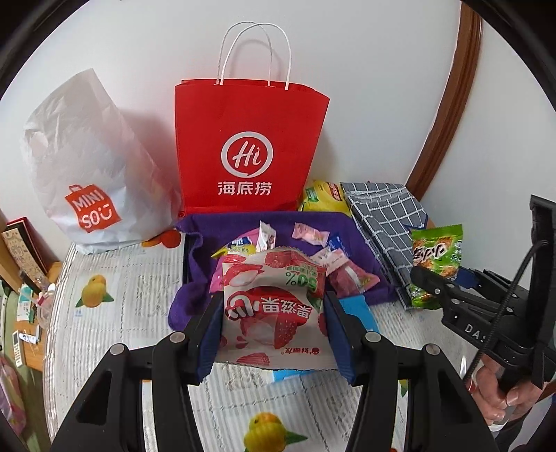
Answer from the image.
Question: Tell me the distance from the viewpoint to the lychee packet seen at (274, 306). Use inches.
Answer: 4.0 inches.

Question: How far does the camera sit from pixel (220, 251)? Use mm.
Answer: 313 millimeters.

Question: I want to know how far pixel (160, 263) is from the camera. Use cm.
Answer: 32.9 centimeters.

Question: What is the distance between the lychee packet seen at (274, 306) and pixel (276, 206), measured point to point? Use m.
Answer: 0.320 meters.

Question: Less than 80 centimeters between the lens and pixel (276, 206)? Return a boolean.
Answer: True

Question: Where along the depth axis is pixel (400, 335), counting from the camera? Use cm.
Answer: 29.7 centimeters.

